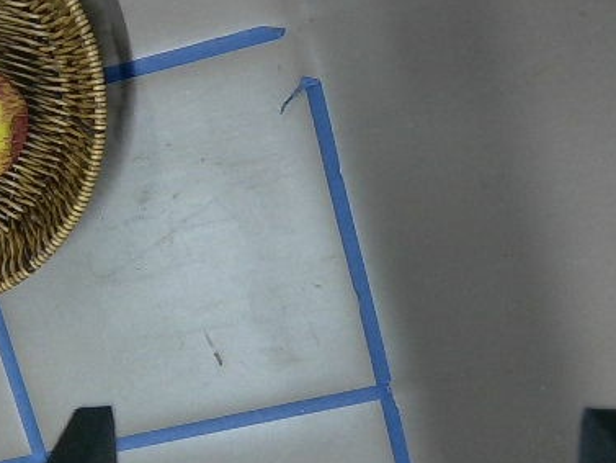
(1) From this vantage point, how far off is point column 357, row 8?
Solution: Roughly 43.3 cm
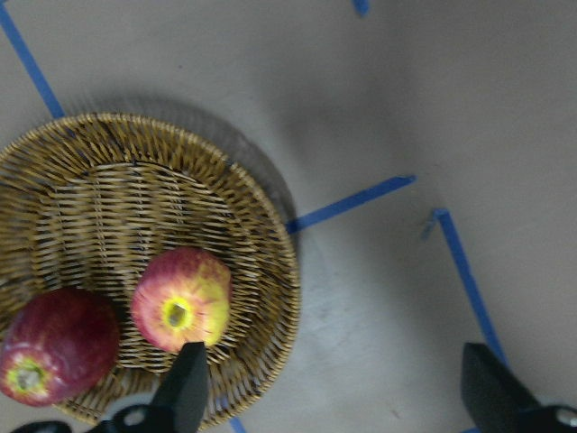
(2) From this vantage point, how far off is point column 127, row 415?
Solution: Roughly 10.2 cm
